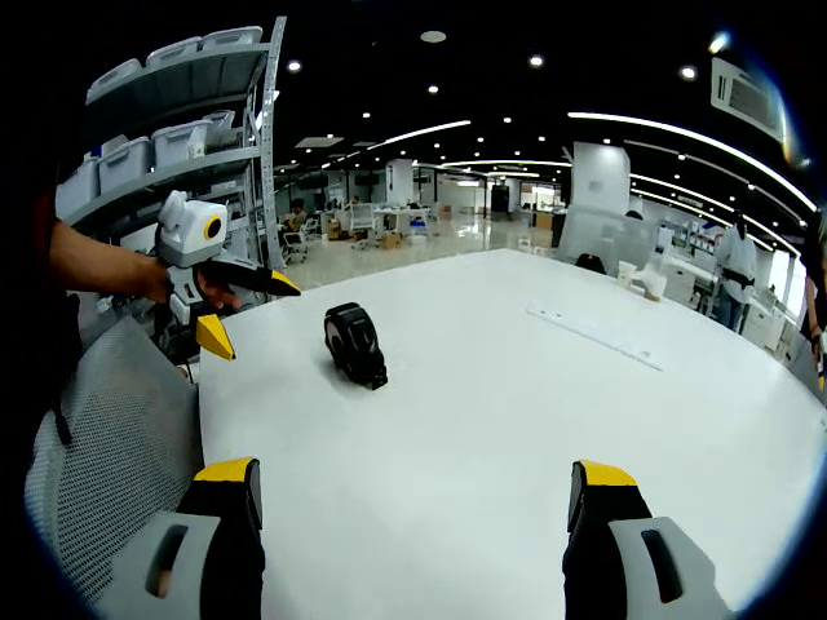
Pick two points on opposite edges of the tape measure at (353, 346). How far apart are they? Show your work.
True size: about 10.6 cm
Edge pixels: (339, 305), (367, 387)
Size in pixels = sqrt((367 - 339)^2 + (387 - 305)^2) = 87 px
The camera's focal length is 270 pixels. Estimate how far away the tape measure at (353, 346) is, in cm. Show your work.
Depth = focal length * true size / size in pixels = 270 * 10.6 / 87 = 32.9 cm
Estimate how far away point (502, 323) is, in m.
0.474
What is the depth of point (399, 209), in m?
4.650
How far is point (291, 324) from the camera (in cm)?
48.2
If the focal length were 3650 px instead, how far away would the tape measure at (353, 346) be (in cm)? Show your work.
Depth = focal length * true size / size in pixels = 3650 * 10.6 / 87 = 444.7 cm
